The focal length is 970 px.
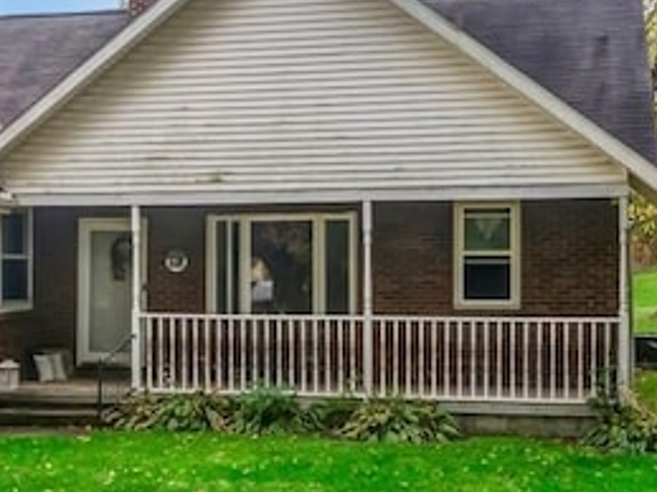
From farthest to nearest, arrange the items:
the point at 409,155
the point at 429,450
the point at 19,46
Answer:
the point at 19,46, the point at 409,155, the point at 429,450

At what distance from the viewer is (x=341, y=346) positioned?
42.7 ft

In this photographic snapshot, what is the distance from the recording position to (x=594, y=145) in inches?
480

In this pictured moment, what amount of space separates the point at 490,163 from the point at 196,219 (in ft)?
15.1

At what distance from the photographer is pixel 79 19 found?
18.4m

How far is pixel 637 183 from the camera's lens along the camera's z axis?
12.8m

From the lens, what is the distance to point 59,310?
1491cm

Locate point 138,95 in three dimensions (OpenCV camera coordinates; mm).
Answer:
(-2662, -2092, 13550)

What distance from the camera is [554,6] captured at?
1606cm

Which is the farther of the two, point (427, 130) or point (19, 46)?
point (19, 46)

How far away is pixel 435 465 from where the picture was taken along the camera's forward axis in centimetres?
1019

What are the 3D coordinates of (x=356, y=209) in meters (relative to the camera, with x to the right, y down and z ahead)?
(0.39, -0.52, 14.31)

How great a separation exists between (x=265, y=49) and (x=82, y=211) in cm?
399

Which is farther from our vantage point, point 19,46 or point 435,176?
point 19,46

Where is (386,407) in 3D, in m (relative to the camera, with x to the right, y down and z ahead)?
(0.72, 2.03, 12.21)

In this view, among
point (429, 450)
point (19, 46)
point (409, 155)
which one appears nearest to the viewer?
point (429, 450)

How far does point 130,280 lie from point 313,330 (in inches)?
129

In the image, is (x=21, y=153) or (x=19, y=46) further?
(x=19, y=46)

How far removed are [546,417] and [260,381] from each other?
12.4 ft

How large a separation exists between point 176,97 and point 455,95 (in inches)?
150

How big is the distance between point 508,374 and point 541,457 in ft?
8.37

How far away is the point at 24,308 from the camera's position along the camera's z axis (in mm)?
14486

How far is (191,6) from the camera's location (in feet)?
44.3
